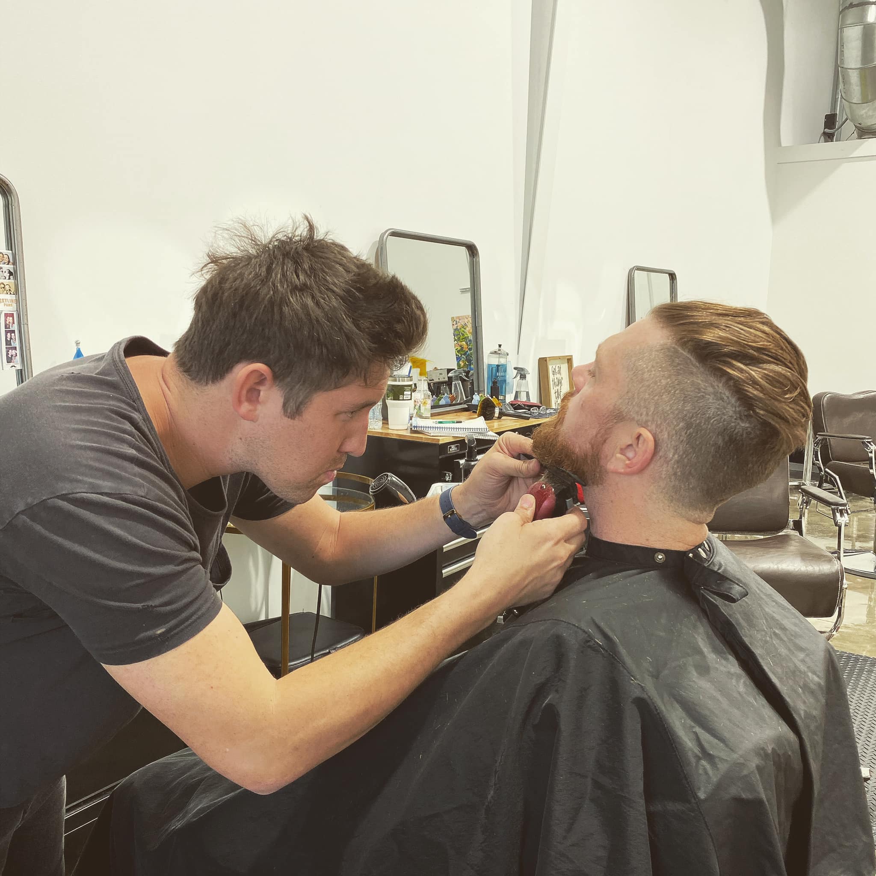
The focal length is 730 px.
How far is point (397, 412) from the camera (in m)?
3.078
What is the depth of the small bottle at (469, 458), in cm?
290.0
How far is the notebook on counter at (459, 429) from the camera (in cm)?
297.5
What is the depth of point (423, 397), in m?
3.301
